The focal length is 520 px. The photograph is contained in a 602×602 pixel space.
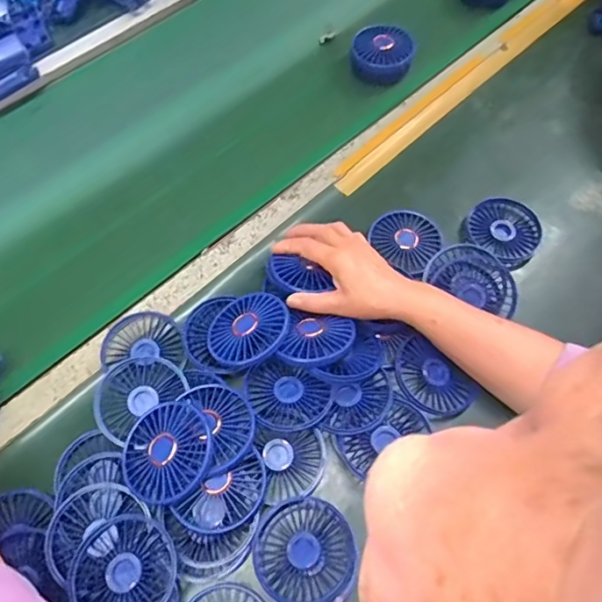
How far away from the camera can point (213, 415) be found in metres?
0.473

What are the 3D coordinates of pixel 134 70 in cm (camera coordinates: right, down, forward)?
(-26.0, -36.0, 80.2)

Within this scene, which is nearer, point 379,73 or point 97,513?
point 97,513

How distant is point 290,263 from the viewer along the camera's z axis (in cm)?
54.8

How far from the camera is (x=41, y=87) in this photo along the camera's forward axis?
747mm

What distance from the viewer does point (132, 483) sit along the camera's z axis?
0.458 meters

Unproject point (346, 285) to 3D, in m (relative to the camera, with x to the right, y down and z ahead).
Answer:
(0.045, -0.015, 0.518)

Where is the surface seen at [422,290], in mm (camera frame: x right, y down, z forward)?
(120, -11, 513)

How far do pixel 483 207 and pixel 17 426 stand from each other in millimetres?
576

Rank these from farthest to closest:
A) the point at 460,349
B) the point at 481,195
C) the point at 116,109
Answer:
1. the point at 116,109
2. the point at 481,195
3. the point at 460,349

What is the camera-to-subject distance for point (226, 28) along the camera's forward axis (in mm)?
806

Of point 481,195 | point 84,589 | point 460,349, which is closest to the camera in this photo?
point 84,589

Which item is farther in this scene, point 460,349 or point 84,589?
point 460,349

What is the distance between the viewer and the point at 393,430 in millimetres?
506

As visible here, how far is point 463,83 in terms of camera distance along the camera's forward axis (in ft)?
2.394

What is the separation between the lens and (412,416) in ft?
1.695

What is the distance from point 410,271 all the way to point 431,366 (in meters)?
0.110

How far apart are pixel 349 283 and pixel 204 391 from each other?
0.581ft

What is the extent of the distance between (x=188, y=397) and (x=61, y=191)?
445 millimetres

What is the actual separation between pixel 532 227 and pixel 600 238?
95 mm

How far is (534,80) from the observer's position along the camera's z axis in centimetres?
73.1

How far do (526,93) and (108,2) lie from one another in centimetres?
63.8

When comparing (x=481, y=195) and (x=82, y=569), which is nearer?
(x=82, y=569)
